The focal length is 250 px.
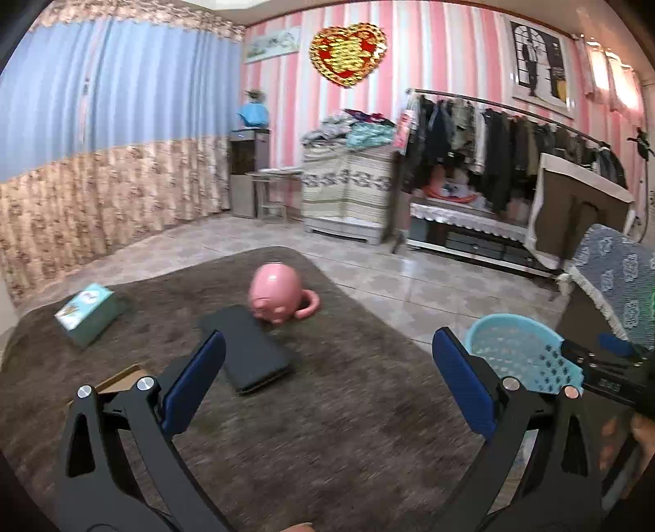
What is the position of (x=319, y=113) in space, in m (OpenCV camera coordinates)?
(-0.085, -1.520, 2.306)

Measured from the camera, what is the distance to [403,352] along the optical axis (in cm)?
31.5

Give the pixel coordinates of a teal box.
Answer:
[88, 312]

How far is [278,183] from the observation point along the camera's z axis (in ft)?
8.441

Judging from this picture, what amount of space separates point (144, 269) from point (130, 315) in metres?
1.568

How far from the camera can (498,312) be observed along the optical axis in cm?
122.5

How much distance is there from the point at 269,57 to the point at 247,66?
0.346m

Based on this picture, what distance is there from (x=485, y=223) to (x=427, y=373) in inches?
72.96

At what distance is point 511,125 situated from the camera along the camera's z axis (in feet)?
4.242

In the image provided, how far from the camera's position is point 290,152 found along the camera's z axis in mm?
2602

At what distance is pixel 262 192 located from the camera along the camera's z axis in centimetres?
263.7

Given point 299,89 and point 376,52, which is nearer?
point 376,52

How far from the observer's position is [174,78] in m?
1.686

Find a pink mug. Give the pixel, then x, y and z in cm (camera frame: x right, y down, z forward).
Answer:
(278, 294), at (-6.7, 4.7, 34.6)

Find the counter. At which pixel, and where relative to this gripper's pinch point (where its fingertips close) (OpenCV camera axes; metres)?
(348, 429), offset (0.021, 0.133, 0.080)

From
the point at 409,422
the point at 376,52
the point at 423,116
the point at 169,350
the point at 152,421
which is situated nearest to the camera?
the point at 152,421

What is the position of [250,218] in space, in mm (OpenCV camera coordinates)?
(-860, -469, 2719)

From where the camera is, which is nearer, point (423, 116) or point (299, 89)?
point (423, 116)

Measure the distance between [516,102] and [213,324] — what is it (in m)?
2.666

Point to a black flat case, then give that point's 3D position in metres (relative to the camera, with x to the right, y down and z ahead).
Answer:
(245,347), at (-0.102, 0.108, 0.291)

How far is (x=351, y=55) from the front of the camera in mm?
1911
